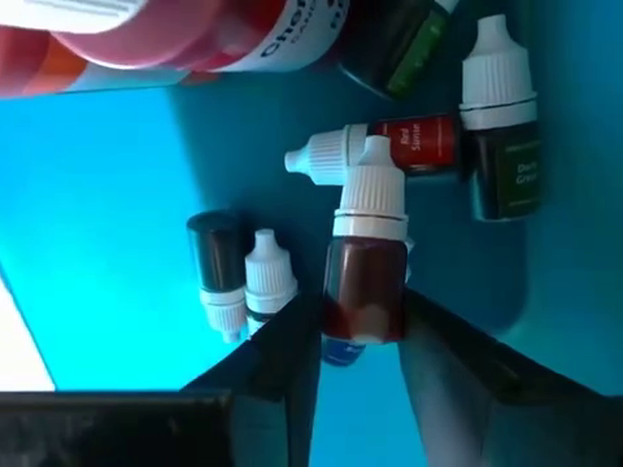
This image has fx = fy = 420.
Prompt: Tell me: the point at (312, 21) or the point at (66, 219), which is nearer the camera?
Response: Depth-wise, of the point at (312, 21) and the point at (66, 219), the nearer is the point at (312, 21).

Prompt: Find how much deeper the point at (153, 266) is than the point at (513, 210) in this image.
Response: The depth gap between the point at (513, 210) and the farther point at (153, 266) is 0.039 metres.

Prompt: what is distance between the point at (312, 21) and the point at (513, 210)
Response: The vector from the point at (312, 21) to the point at (513, 210) has a length of 0.060 metres.

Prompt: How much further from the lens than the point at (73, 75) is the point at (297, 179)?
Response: The difference in camera distance, the point at (297, 179) minus the point at (73, 75), is 0.054 metres.

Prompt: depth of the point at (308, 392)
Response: Looking through the camera, the point at (308, 392) is about 0.077 metres away.

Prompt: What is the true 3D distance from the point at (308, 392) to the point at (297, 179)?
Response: The distance of the point at (308, 392) from the point at (297, 179) is about 0.071 metres.

